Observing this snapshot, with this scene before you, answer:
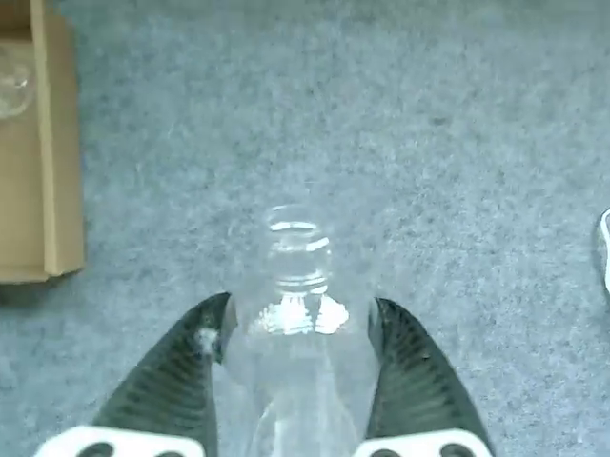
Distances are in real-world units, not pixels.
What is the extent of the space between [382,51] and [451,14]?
0.052m

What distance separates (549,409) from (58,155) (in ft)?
1.120

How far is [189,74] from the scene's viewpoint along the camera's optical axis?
0.868 feet

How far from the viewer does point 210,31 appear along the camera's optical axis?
266 millimetres

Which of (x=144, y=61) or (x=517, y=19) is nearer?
(x=144, y=61)

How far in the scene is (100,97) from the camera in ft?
0.853

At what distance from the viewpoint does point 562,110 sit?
0.943ft

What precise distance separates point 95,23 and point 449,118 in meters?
0.226

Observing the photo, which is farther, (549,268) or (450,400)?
(549,268)

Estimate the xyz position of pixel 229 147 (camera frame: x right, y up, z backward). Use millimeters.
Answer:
(-54, 51, -267)

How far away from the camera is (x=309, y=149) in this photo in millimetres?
272

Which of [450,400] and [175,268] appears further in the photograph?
[175,268]

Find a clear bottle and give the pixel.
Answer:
[297,252]

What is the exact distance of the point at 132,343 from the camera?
265 millimetres

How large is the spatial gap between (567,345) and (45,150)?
0.337 m

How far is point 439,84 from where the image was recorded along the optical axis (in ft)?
0.917

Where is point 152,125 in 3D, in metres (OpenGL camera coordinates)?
(-0.099, 0.063, -0.263)

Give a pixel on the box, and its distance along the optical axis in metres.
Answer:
(52, 143), 0.220 metres

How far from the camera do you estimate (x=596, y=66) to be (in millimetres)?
289
